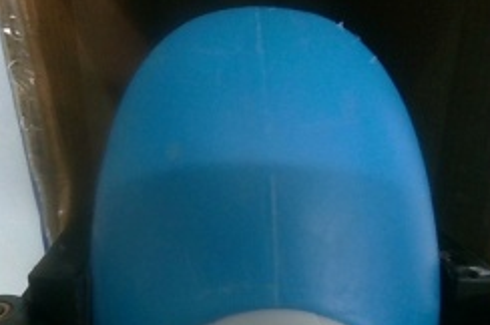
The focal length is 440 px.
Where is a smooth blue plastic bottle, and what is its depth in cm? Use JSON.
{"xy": [266, 209], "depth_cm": 6.7}
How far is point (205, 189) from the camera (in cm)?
6.8
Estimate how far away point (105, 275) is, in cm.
7.3
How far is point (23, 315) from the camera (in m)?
0.07
